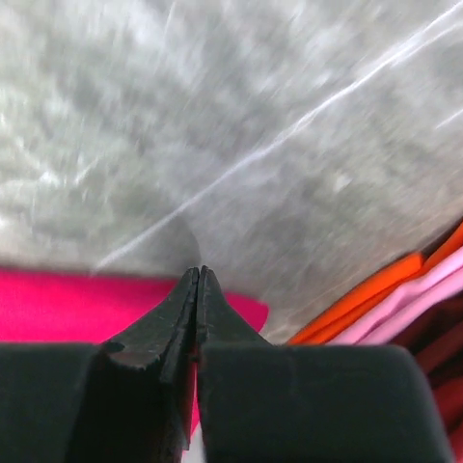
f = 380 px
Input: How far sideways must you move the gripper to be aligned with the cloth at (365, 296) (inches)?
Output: 3.3 inches to the right
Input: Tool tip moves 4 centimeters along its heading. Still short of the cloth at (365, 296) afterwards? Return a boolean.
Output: false
